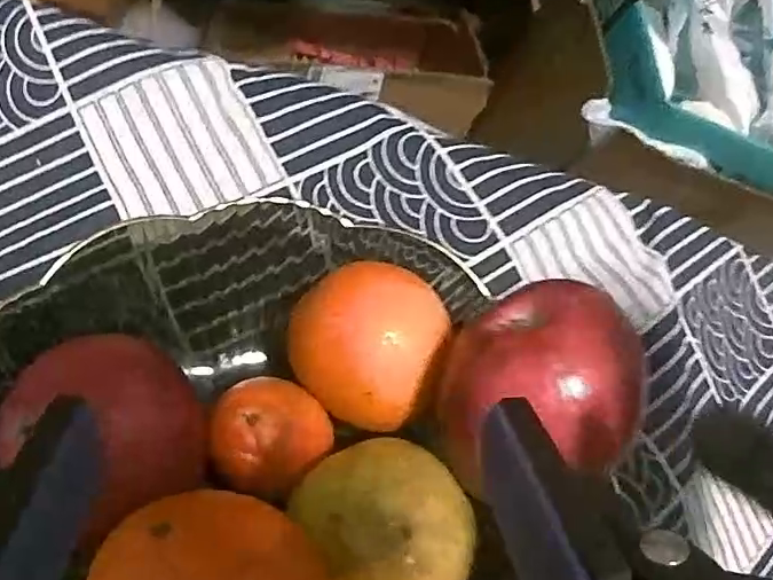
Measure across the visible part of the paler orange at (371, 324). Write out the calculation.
Real span: about 5.7 cm
Endpoints: (329, 412), (399, 267)
Apparent span = sqrt((399 - 329)^2 + (412 - 267)^2) = 161 px
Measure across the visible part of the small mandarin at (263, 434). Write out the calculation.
Real span: about 4.4 cm
Endpoints: (220, 478), (307, 392)
Apparent span = sqrt((307 - 220)^2 + (478 - 392)^2) = 122 px
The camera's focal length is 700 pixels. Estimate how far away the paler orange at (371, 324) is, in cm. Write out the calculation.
Depth = focal length * real span / apparent span = 700 * 5.7 / 161 = 24.8 cm
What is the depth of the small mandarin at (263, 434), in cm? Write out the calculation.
Depth = focal length * real span / apparent span = 700 * 4.4 / 122 = 25.2 cm
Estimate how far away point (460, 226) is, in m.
0.317
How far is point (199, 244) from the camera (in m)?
0.299
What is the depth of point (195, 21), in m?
0.809
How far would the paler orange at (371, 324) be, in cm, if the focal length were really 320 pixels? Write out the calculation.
Depth = focal length * real span / apparent span = 320 * 5.7 / 161 = 11.3 cm
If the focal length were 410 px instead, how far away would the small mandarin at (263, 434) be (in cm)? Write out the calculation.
Depth = focal length * real span / apparent span = 410 * 4.4 / 122 = 14.8 cm
